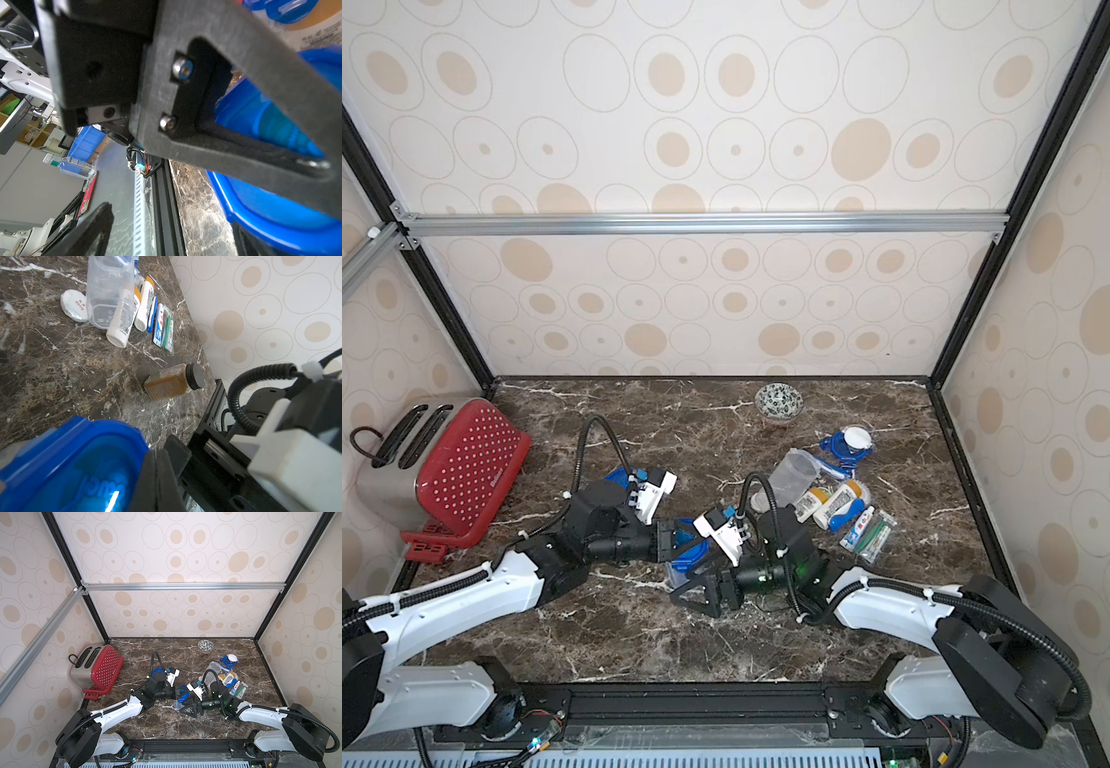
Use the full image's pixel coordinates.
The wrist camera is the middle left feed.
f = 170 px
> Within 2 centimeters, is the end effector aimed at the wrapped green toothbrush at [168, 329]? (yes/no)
No
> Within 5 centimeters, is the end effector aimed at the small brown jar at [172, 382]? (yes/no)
No
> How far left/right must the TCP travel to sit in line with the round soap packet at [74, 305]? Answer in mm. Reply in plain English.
The side-to-side move that centers the gripper on the round soap packet at [74, 305] is 116 millimeters to the left.
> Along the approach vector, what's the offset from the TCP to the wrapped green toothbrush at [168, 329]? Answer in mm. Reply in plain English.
Ignoring sideways offset, the wrapped green toothbrush at [168, 329] is ahead of the fingertips along the gripper's axis by 352 millimeters.
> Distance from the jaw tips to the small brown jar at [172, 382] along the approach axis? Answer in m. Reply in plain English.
The along-axis distance from the fingertips to the small brown jar at [172, 382] works out to 0.183 meters.
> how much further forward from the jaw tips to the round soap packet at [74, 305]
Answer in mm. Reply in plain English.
For the fingertips to be even with the round soap packet at [74, 305], the arm must advance 190 millimeters.
